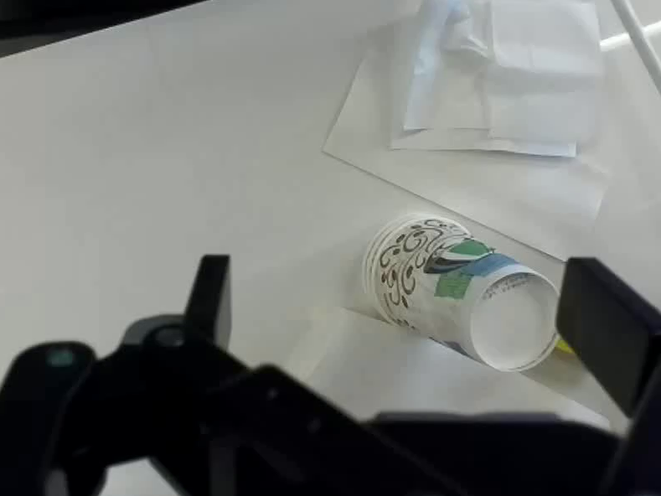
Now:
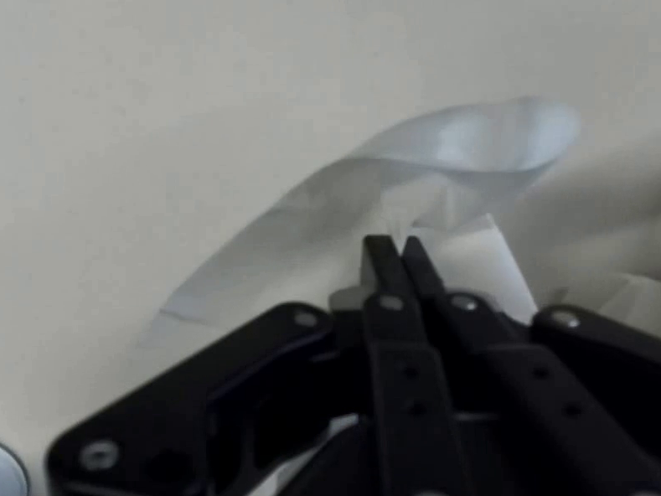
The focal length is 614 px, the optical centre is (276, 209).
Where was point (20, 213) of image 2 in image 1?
[8, 291]
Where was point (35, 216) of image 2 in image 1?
[17, 293]
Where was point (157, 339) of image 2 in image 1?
hidden
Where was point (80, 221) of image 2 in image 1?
[46, 295]
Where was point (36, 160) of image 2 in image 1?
[21, 260]
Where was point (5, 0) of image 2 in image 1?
[11, 173]
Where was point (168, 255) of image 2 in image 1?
[98, 312]
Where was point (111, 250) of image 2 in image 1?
[63, 311]
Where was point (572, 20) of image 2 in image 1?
[303, 187]
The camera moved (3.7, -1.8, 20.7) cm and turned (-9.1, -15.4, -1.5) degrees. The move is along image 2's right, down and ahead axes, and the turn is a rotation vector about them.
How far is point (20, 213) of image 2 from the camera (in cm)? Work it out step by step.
In image 1: (8, 291)
Lens distortion: small
Without the rotation = (8, 291) rotated by (9.1, 15.4, 1.5) degrees = (189, 186)
Disparity in x = 189 - 20 = 169 px
Pixels from centre = 189 - 276 = -87 px
Depth = (focal length * move right - pixels from centre * move ahead) / disparity = (614 * 3.7 - (-87) * 20.7) / 169 = (2271.8 - (-1800.9)) / 169 = 4072.7 / 169 = 24.1 cm
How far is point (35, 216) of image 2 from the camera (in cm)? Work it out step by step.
In image 1: (17, 293)
Lens distortion: small
Without the rotation = (17, 293) rotated by (9.1, 15.4, 1.5) degrees = (196, 188)
Disparity in x = 196 - 35 = 161 px
Pixels from centre = 196 - 276 = -80 px
Depth = (focal length * move right - pixels from centre * move ahead) / disparity = (614 * 3.7 - (-80) * 20.7) / 161 = (2271.8 - (-1656)) / 161 = 3927.8 / 161 = 24.4 cm
